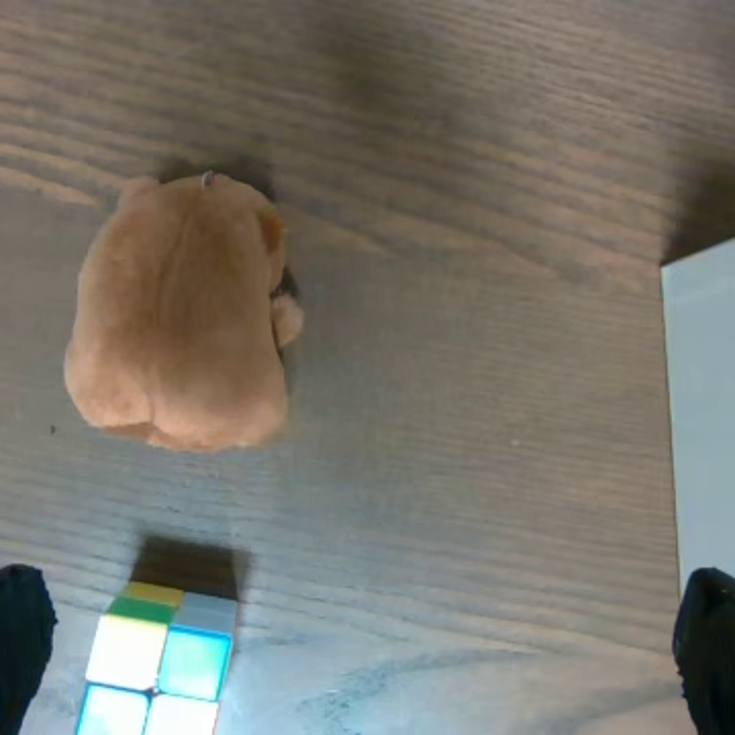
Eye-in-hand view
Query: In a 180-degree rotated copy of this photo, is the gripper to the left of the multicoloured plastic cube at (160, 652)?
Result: Yes.
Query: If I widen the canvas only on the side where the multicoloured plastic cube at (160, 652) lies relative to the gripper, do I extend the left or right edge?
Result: Left.
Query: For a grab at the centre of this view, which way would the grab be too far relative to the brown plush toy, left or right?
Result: Right.
